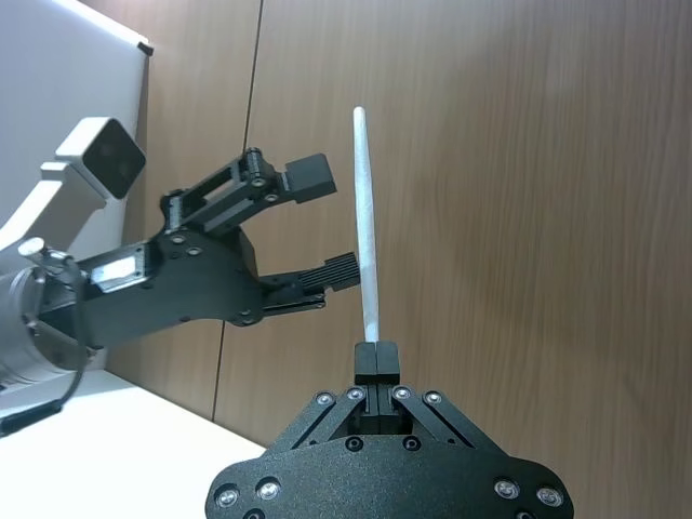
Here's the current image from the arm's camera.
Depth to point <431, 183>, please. I'd estimate 17.7in.
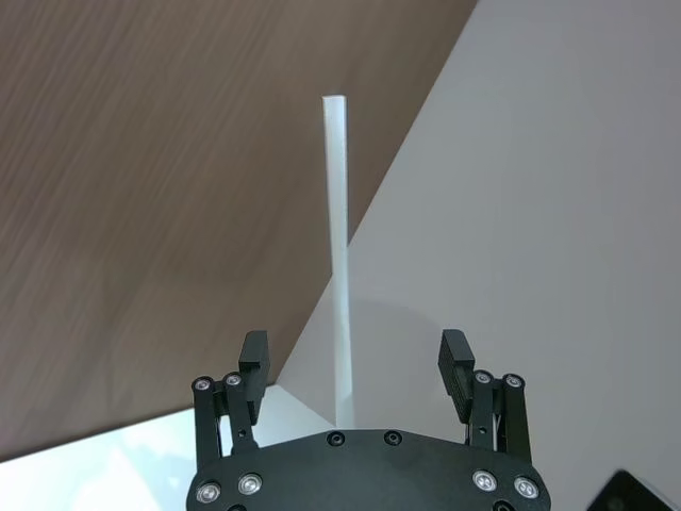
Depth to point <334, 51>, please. I'd estimate 18.8in.
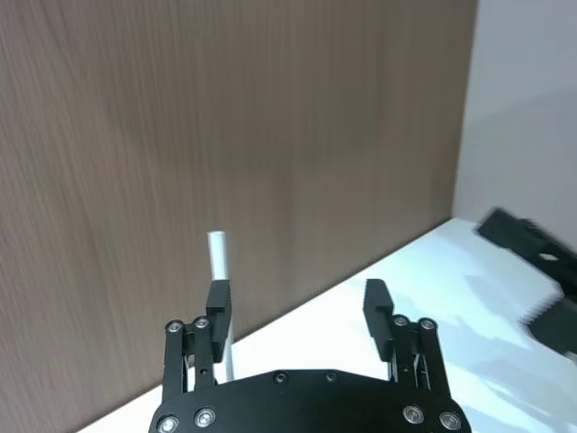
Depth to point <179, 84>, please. I'd estimate 11.7in.
